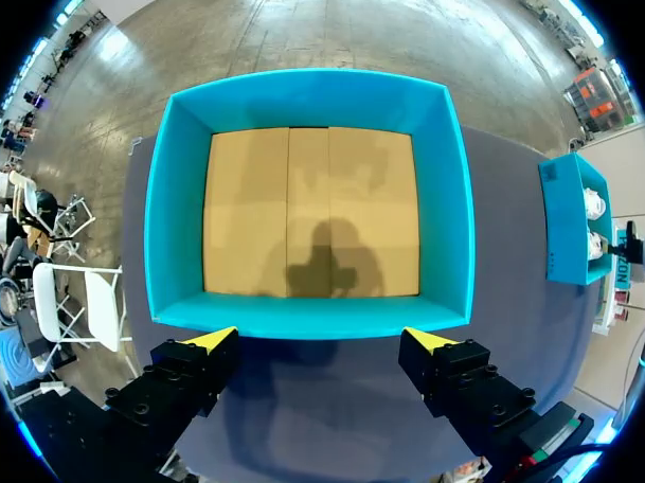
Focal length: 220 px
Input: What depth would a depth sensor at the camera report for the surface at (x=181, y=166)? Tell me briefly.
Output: Somewhere near 25.9 cm.
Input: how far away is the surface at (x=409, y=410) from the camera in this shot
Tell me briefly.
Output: Somewhere near 33.6 cm.
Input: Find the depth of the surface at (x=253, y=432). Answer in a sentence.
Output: It's roughly 33.1 cm from the lens.
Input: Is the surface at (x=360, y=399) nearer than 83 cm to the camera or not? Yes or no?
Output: Yes
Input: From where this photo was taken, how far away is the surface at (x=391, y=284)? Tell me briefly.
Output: Depth: 33.7 cm.
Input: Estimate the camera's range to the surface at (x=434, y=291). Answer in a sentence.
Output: The surface at (x=434, y=291) sits about 28.6 cm away.
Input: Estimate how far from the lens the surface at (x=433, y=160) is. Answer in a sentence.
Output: Its depth is about 27.5 cm.
